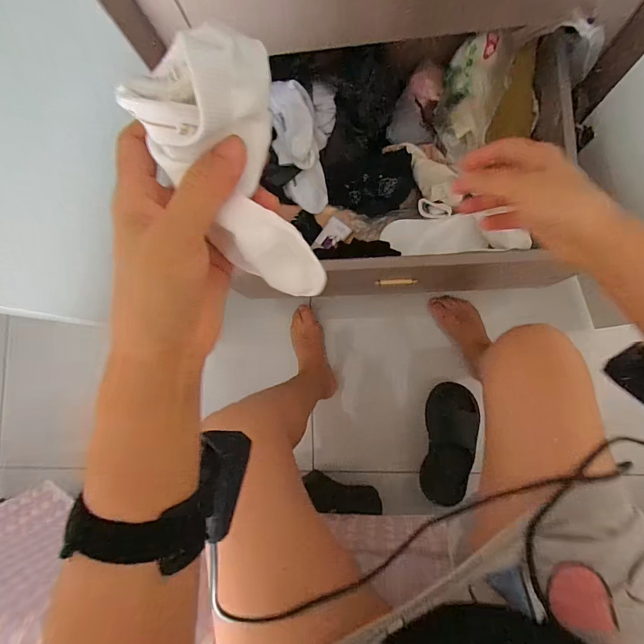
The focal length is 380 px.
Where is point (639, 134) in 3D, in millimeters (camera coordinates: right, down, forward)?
(467, -276, 560)

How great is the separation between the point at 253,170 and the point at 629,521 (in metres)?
0.419

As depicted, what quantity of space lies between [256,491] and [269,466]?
0.102ft

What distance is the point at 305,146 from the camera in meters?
0.678

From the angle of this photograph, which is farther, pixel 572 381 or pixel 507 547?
pixel 572 381

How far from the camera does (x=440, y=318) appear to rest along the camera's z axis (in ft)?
2.821

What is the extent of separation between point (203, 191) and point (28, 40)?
0.587 metres

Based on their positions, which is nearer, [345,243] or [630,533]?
[630,533]

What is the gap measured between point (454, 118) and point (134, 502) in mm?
744

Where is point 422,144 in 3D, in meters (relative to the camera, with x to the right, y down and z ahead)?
(0.192, -0.338, 0.724)

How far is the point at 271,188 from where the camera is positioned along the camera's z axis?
0.736 m

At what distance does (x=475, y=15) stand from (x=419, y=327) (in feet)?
2.847

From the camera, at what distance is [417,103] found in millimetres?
720

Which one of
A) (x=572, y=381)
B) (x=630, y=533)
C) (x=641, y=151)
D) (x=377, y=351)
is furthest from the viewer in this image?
(x=377, y=351)

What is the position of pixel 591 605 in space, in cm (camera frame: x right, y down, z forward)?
(22.5, 23.6, 31.7)

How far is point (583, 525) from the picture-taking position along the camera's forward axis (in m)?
0.335

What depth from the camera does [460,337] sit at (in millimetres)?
826

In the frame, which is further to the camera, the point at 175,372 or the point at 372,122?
the point at 372,122

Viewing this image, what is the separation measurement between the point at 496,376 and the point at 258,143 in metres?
0.376

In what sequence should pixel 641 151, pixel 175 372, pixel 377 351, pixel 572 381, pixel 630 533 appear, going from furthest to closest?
pixel 377 351
pixel 641 151
pixel 572 381
pixel 630 533
pixel 175 372

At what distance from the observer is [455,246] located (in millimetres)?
699

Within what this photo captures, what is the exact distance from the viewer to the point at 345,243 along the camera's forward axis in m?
0.719

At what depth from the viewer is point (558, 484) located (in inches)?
13.50
